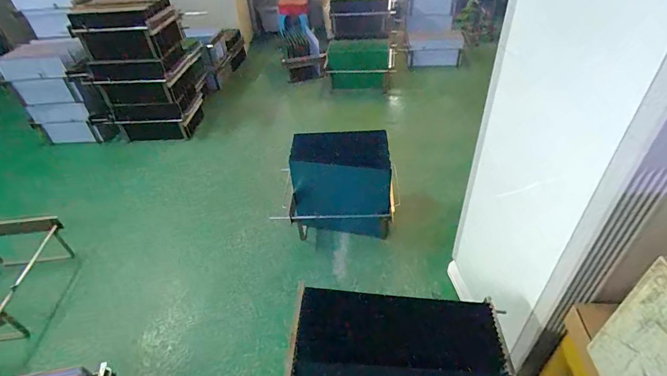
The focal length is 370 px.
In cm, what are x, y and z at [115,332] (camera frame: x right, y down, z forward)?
(-99.2, 65.6, 167.2)

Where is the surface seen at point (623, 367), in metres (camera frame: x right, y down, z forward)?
(0.447, 0.275, 0.565)

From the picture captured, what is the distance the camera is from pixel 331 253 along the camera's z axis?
6.000 feet

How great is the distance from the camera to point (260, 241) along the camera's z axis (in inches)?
76.29

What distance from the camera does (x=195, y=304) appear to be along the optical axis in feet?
5.758

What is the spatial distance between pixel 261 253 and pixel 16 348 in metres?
1.118

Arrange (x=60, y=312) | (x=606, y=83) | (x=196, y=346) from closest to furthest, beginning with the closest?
(x=606, y=83), (x=196, y=346), (x=60, y=312)

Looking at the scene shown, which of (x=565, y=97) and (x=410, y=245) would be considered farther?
(x=410, y=245)

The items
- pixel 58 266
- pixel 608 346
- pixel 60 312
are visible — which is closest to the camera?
pixel 608 346

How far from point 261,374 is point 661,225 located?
4.400 ft

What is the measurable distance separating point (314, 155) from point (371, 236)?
500 mm

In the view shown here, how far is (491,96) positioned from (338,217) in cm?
92.2

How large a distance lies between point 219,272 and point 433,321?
1.240 m

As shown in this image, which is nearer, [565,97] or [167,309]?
[565,97]

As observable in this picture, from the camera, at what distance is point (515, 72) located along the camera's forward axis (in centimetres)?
113.6

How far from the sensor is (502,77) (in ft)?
3.803

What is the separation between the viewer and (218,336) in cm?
160.2

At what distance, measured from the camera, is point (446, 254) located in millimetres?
1734

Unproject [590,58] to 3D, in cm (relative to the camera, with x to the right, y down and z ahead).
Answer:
(72.8, -36.7, 103.8)

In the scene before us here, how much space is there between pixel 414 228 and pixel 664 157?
4.009 ft

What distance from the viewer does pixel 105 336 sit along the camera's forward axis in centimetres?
166.0

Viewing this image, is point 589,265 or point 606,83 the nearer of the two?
point 589,265

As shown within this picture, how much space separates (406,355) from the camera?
1.008 m
